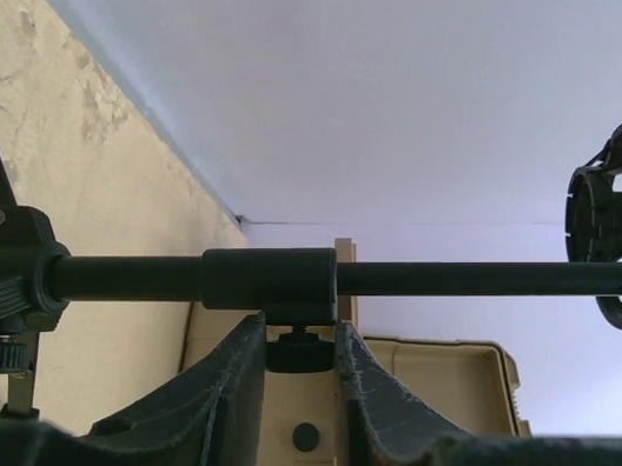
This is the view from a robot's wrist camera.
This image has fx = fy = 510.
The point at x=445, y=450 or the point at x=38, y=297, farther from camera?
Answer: The point at x=38, y=297
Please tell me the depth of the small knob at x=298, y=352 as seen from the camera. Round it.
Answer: 5 inches
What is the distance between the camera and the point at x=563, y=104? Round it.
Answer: 18 inches
